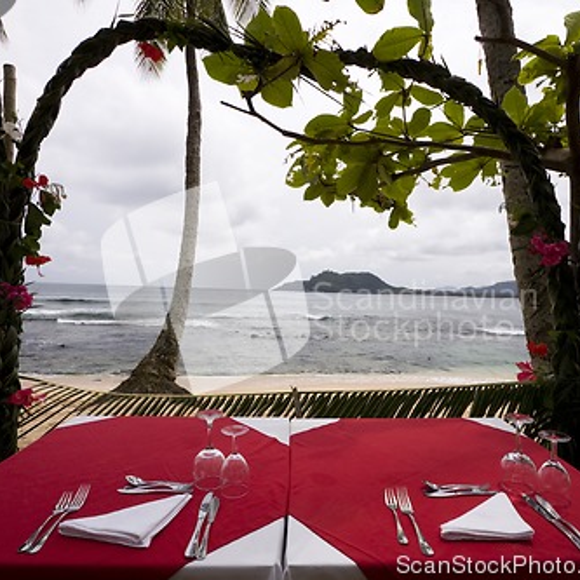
(1) distance camera the spot at column 568, row 354
Measure in m. Number only.
Solution: 1.56
(2) What's the range from the camera to the fork at column 61, row 516 in m? Number only.
Solution: 1.01
(3) What's nearer the camera in this picture, the white napkin at column 128, row 523 or the wine glass at column 208, row 455?
Solution: white napkin
(4) distance the spoon at column 455, row 486 and the wine glass at column 208, row 455
Measure in m. Number only.
Solution: 0.51
(5) How far back from the lens is the spot at column 575, row 274 in m? Number only.
Solution: 1.57
(6) Estimate the camera's range to the spoon at column 455, row 486. Measure in m. Number only.
Solution: 1.16
(7) For this image, determine the depth of the spot at column 239, row 47. Measure in m. Number only.
Solution: 1.58
